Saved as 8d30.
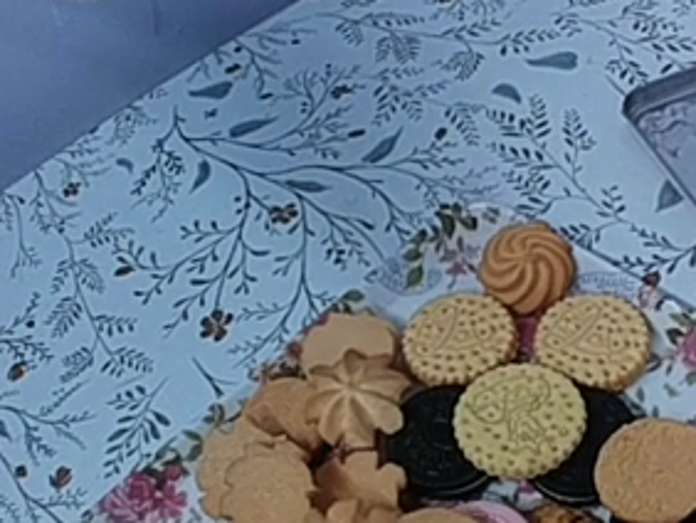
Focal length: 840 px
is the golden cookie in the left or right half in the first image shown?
Right
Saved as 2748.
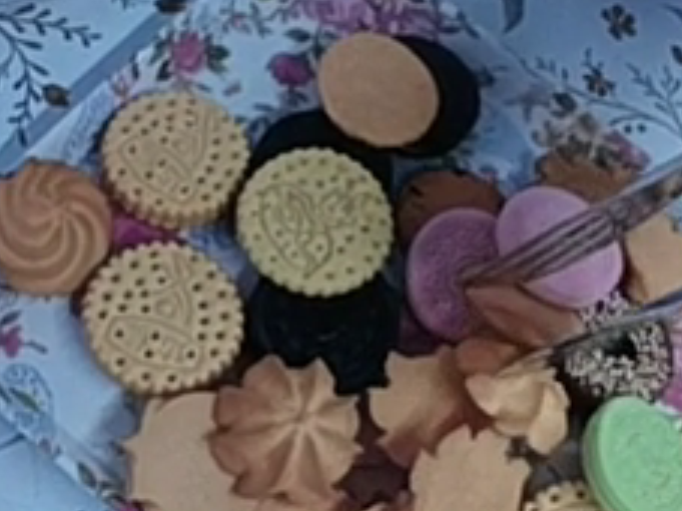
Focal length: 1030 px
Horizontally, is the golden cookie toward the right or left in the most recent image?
Left
